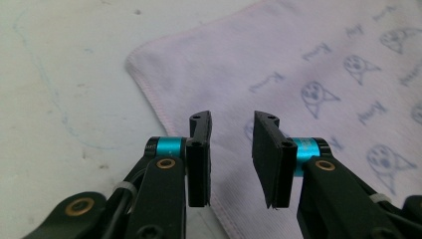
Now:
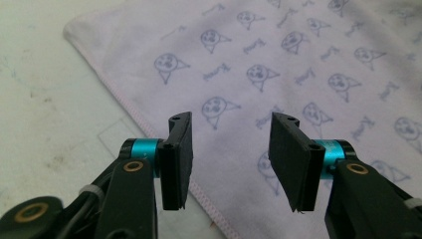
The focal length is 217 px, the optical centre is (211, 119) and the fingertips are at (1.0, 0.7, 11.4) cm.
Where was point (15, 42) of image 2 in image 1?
[69, 71]
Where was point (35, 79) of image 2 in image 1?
[89, 130]
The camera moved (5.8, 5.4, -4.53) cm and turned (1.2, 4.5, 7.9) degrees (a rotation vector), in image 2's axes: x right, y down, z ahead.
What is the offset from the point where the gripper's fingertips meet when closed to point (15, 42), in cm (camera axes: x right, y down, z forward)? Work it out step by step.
In image 1: (69, 71)
Lens distortion: small
Corrected for the turn = (69, 71) rotated by (-1.2, -4.5, -7.9) degrees = (39, 95)
Parallax in y = 95 - 42 = 53 px
Pixels from centre = 95 - 119 = -24 px
Depth = (focal length × move down - pixels from centre × move ahead) / parallax = (217 × 5.4 - (-24) × (-4.53)) / 53 = (1171.8 - 108.72) / 53 = 1063.08 / 53 = 20.1 cm
Right of the camera ≈ -18.3 cm
Down from the camera ≈ -7.2 cm
From the fingertips = (right, down, depth) - fingertips = (-18.3, -7.2, 20.1) - (1.0, 0.7, 11.4) = (-19.3, -7.9, 8.7) cm
Between the fingers? no
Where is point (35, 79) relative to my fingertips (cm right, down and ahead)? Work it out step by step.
In image 1: (89, 130)
Lens distortion: small
Corrected for the turn = (89, 130) rotated by (-1.2, -4.5, -7.9) degrees = (68, 154)
Parallax in y = 154 - 79 = 75 px
Pixels from centre = 154 - 119 = 35 px
Depth = (focal length × move down - pixels from centre × move ahead) / parallax = (217 × 5.4 - 35 × (-4.53)) / 75 = (1171.8 - (-158.55)) / 75 = 1330.35 / 75 = 17.7 cm
Right of the camera = (x - centre x) × depth / focal length = (35 - 211) × 17.7 / 217 = -14.4 cm
Down from the camera = (y - centre y) × depth / focal length = (79 - 119) × 17.7 / 217 = -3.3 cm
From the fingertips = (right, down, depth) - fingertips = (-14.4, -3.3, 17.7) - (1.0, 0.7, 11.4) = (-15.4, -4.0, 6.3) cm
Between the fingers? no
